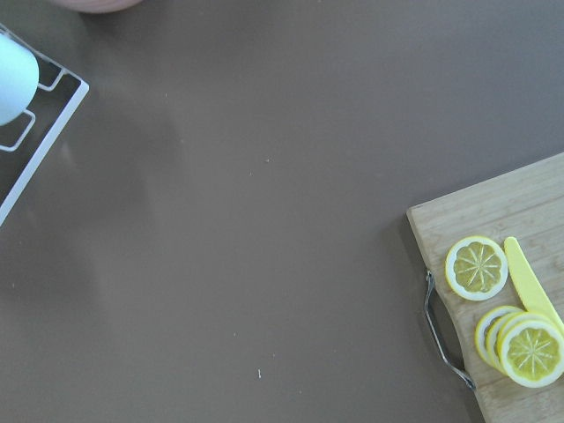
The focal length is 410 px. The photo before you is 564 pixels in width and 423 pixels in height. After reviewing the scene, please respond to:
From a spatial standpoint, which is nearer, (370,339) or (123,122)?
(370,339)

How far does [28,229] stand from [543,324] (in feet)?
1.64

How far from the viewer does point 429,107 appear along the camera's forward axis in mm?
418

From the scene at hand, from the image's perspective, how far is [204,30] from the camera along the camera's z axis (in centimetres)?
43.3

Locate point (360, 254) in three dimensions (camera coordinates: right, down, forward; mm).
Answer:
(77, 40, 404)

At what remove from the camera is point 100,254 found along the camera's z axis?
1.353ft

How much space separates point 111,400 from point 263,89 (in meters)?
0.34

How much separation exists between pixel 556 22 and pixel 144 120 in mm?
439

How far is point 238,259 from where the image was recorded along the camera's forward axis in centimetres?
40.7

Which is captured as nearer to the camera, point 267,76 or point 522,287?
point 522,287

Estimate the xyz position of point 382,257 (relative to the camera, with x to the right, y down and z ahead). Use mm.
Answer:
(98, 43, 403)

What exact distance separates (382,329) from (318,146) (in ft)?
0.62

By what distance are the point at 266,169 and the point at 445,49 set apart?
223 mm

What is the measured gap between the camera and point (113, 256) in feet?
1.35

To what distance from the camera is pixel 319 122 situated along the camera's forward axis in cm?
42.0

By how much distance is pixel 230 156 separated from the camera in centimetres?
41.8

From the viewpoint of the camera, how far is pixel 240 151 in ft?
1.37

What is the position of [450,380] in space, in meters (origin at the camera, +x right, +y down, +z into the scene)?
(0.160, 0.158, 0.390)

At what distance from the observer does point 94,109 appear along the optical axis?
428 millimetres

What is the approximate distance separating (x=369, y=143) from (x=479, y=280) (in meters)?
0.17

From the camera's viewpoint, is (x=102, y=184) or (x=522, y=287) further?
(x=102, y=184)
